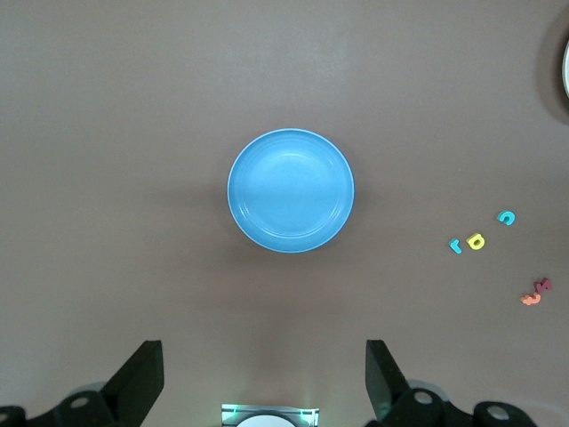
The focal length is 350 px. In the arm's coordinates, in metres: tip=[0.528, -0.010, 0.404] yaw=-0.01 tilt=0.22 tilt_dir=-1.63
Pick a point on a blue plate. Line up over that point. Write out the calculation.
Blue plate: pixel (291, 180)
Where the gripper would land: (283, 178)
Error right in the picture ≈ 0.013 m
Error up in the picture ≈ -0.003 m
Picture right, in the arm's axes = (cos(yaw), sin(yaw)) = (cos(-0.01), sin(-0.01)) = (1.000, -0.010)
Picture up, in the arm's axes = (-sin(yaw), cos(yaw)) = (0.010, 1.000)
Move = error right × picture right + error up × picture up = 0.013 × (1.000, -0.010) + (-0.003) × (0.010, 1.000) = (0.013, -0.003) m
Target = tip + move = (0.528, -0.010) + (0.013, -0.003) = (0.541, -0.013) m
Length of the move = √(0.013² + (-0.003)²) = 0.013 m
Lined up before the move (within 0.02 m)? 0.013 < 0.02, so yes
